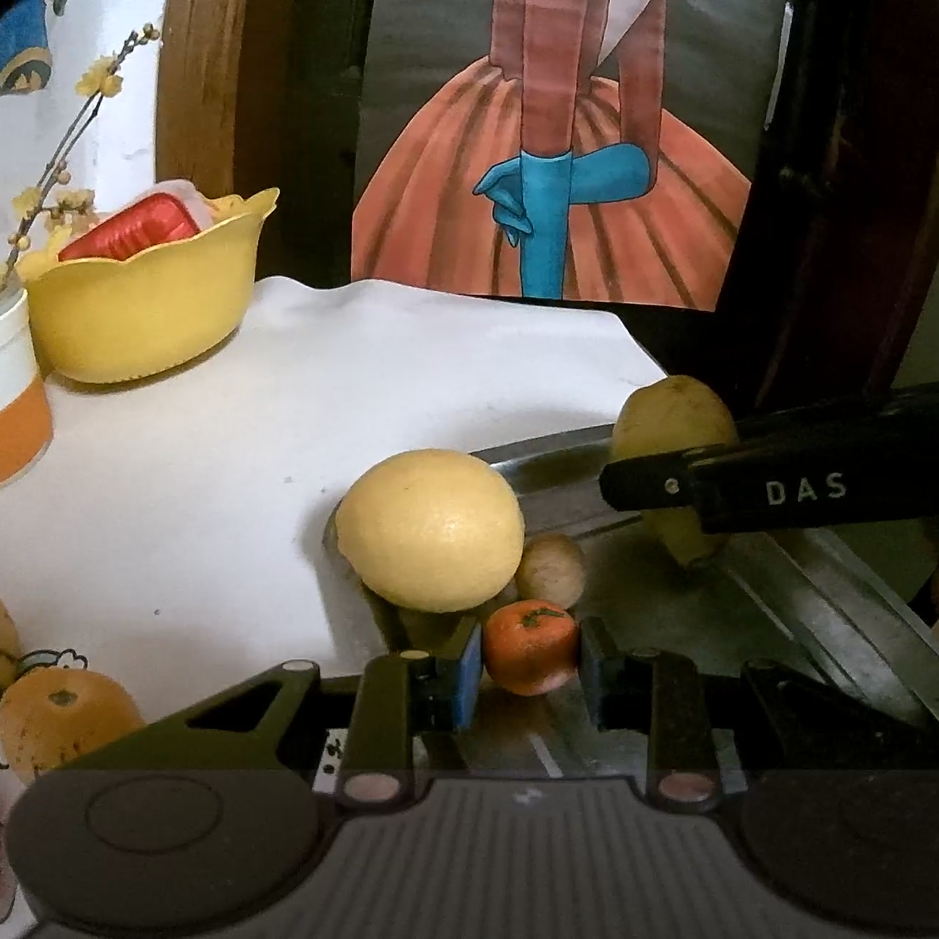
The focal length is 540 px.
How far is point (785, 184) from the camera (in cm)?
69.8
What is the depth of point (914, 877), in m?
0.034
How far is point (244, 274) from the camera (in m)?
0.300
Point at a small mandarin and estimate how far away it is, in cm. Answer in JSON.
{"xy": [530, 646], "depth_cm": 14.0}
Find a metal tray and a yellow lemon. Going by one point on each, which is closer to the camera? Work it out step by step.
Metal tray: at (800, 615), depth ≈ 20.1 cm
Yellow lemon: at (432, 530), depth ≈ 16.1 cm
Compare the depths: 16.1 < 20.1
Closer: yellow lemon
